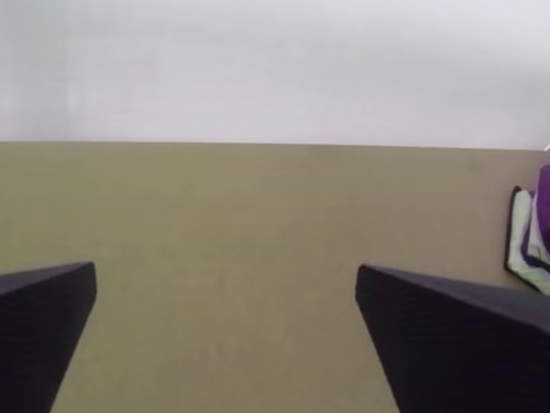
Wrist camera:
**How much distance separates the camera from the surface at 319,217?
1) 567 millimeters
2) 84 millimeters
3) 300 millimeters
4) 159 millimeters**
1

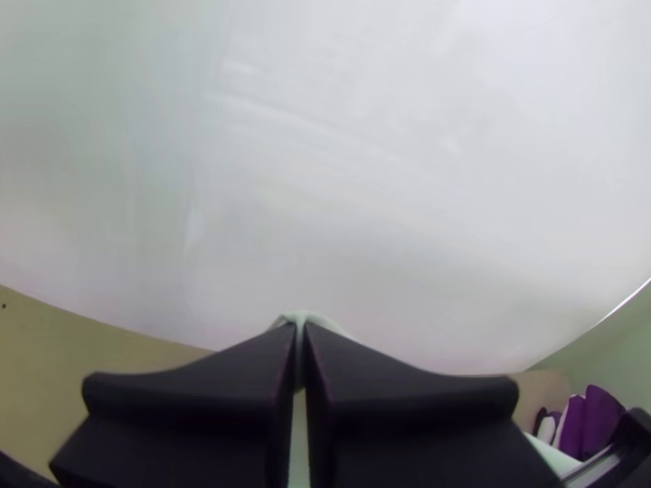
**How much distance separates the camera from the surface at 485,268?
1) 520 millimeters
2) 146 millimeters
3) 275 millimeters**
1

